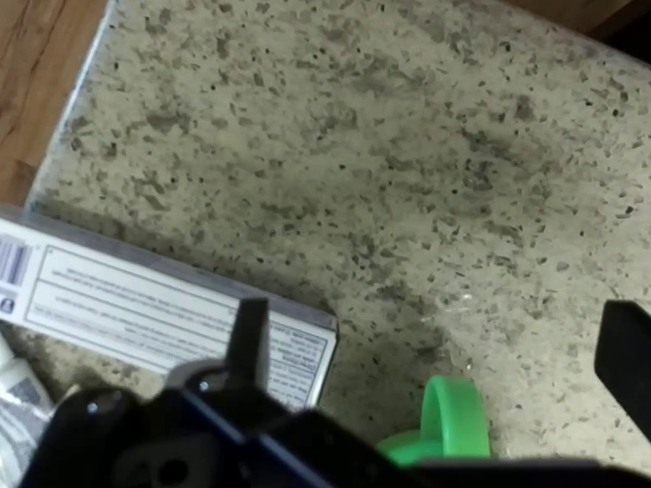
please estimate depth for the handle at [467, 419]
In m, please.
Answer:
0.184 m.
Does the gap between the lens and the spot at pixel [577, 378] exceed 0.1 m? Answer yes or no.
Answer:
Yes.
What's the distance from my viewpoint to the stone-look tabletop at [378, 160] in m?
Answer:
0.239 m.
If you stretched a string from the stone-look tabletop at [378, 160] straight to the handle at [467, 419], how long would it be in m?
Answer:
0.104 m.
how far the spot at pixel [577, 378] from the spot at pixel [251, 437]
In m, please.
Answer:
0.189 m.
